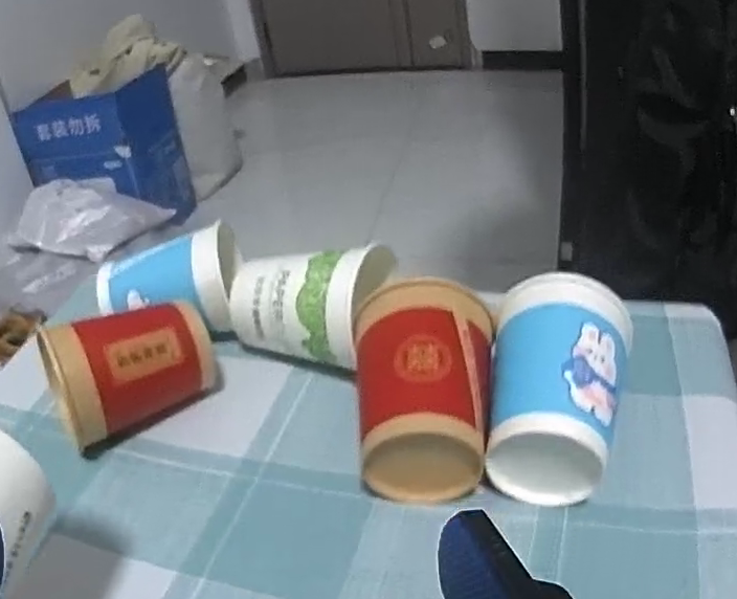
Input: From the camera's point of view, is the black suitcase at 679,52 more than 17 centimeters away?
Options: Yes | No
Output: Yes
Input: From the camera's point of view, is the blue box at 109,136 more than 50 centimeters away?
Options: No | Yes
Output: Yes
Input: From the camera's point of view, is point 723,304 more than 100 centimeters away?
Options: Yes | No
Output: No
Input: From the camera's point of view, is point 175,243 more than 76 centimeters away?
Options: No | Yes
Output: No
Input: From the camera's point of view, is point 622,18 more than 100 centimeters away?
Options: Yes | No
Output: No
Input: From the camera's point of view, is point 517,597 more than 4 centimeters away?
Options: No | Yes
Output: Yes
